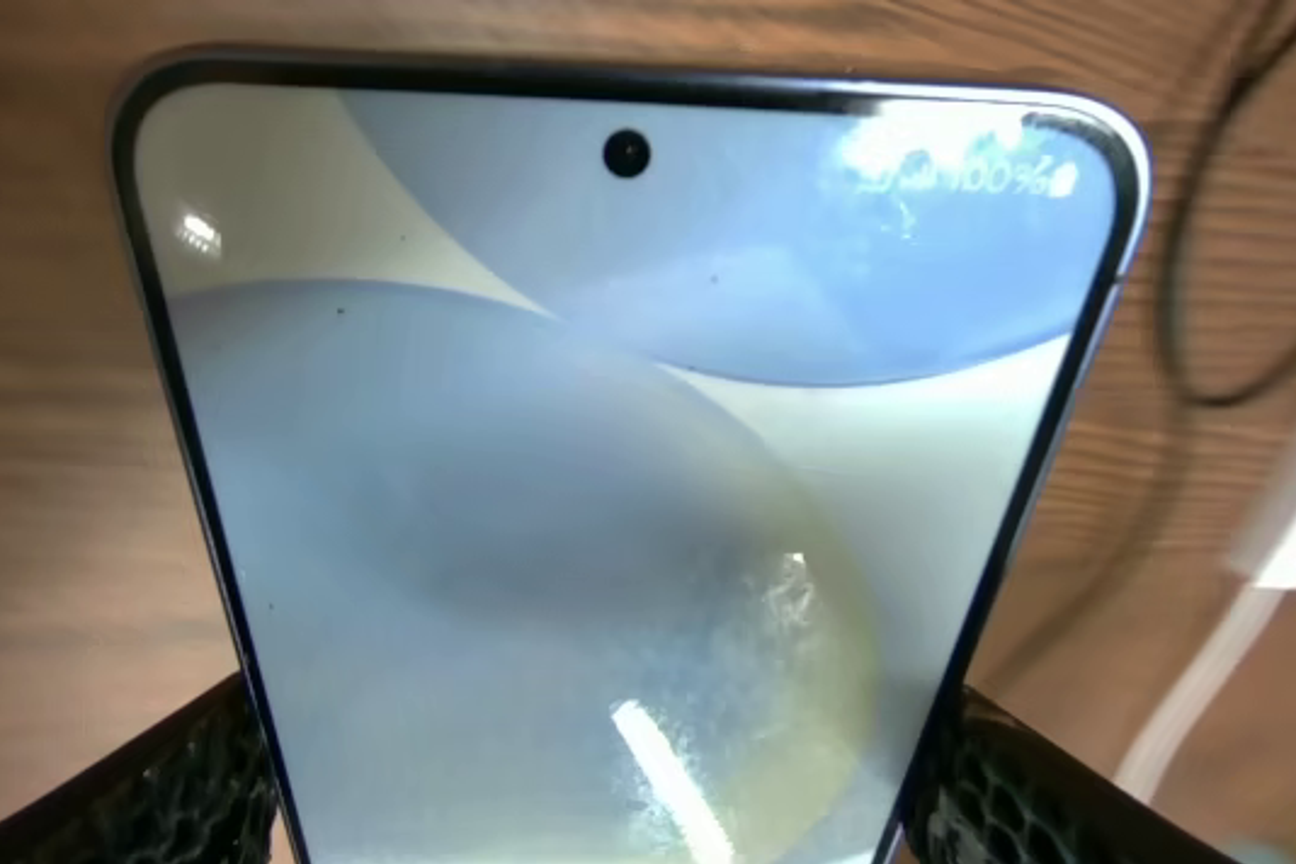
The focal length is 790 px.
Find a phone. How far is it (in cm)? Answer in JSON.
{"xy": [622, 336], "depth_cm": 6.4}
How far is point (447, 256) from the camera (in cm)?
6.1
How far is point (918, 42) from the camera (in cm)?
22.5
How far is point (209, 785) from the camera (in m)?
0.076
